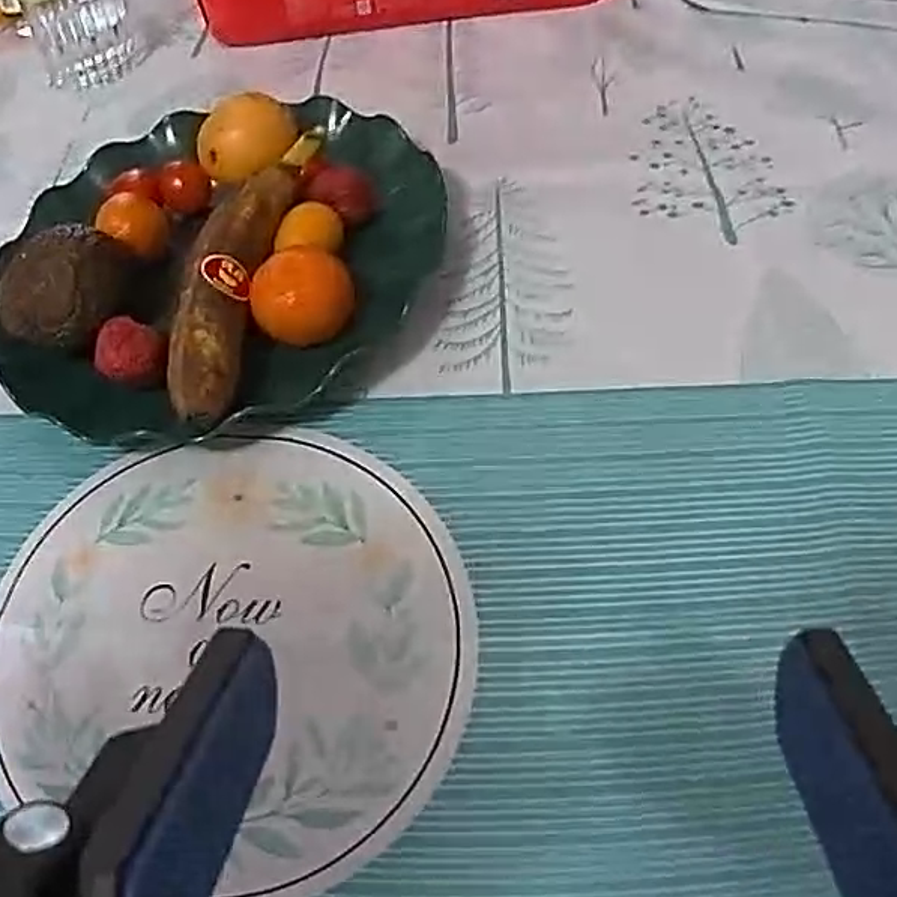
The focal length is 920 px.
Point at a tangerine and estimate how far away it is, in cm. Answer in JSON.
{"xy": [299, 299], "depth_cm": 38.3}
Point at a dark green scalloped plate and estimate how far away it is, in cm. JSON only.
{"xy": [400, 245], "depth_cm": 43.2}
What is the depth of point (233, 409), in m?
0.378
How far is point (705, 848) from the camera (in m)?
0.270
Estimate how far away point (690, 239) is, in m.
0.445
